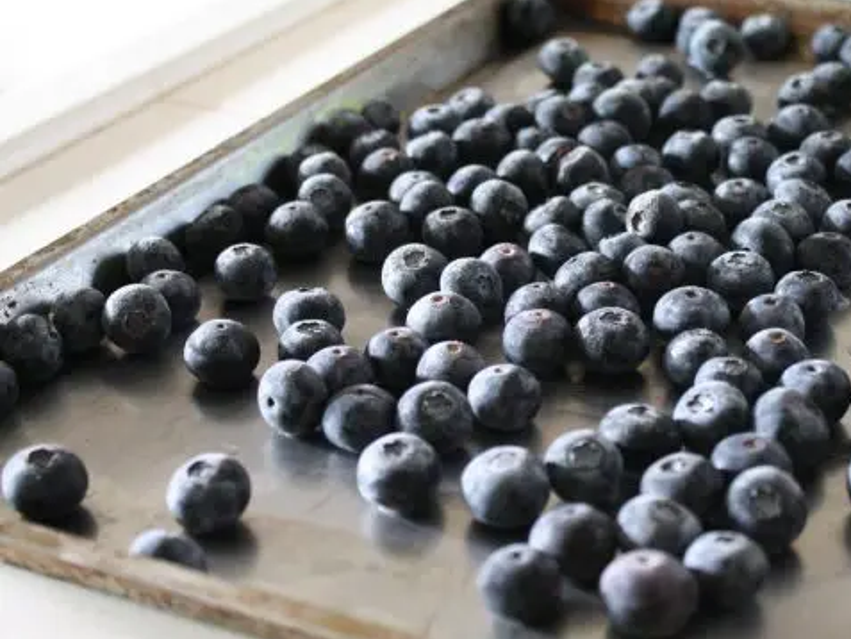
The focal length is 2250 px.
**Camera distance of the dark blue berry located at (768, 507)? Give it in centimetres. Round it.**
Roughly 39 centimetres.

**Wider than 3.1 centimetres? I mean the dark blue berry located at (768, 507).**
Nope.

**Tell me the distance between the camera and the blueberry located at (505, 488). Give it in centimetres. Round it.**
Roughly 40 centimetres.

**Please determine how far apart the dark blue berry located at (768, 507) and the blueberry located at (505, 488) are. Give it in centimetres. Round it.**
Roughly 5 centimetres.

